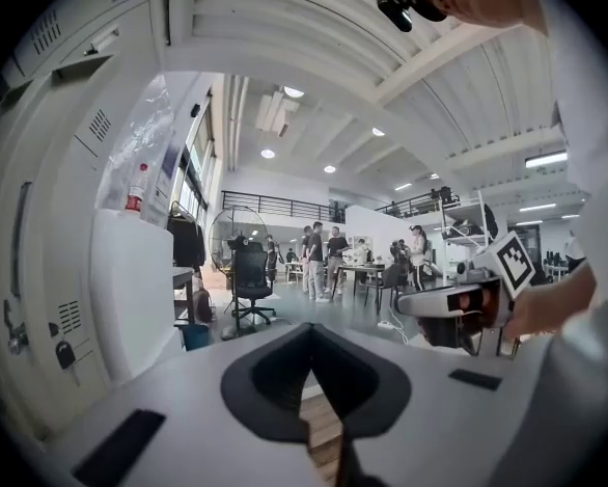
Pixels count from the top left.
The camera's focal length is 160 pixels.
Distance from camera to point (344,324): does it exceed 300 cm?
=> Nope.
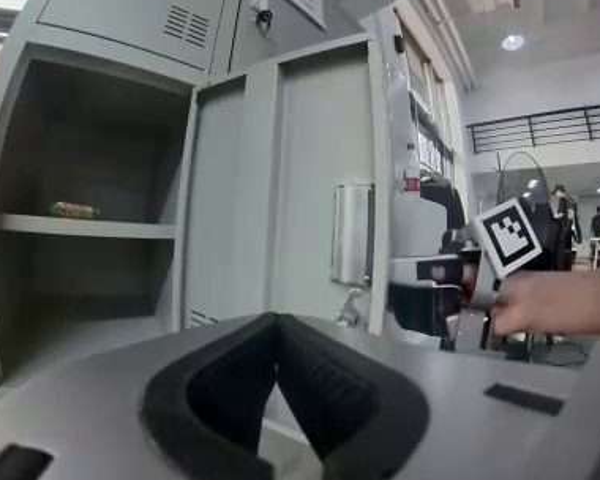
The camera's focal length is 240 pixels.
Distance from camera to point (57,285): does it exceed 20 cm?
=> Yep.
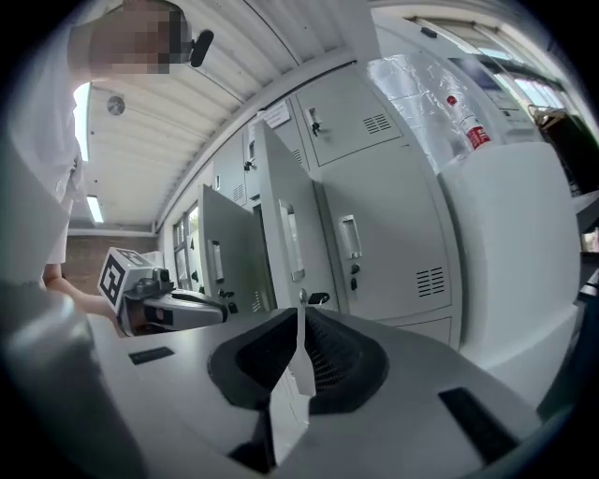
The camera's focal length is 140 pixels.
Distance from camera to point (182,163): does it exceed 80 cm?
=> Yep.
